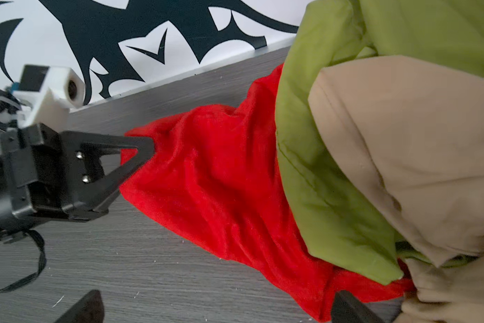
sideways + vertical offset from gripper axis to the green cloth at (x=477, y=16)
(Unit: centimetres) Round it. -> 20 right, then 10 up
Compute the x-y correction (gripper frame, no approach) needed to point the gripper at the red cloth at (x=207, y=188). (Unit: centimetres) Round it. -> 1 left, then 5 down
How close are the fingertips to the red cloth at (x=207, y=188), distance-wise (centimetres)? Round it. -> 16
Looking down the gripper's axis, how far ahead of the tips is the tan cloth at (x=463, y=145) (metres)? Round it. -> 0.06
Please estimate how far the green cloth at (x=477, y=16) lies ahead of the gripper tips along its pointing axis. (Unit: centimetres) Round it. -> 15
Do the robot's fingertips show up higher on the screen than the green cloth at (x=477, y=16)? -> Nope
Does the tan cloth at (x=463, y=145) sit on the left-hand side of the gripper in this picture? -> Nope
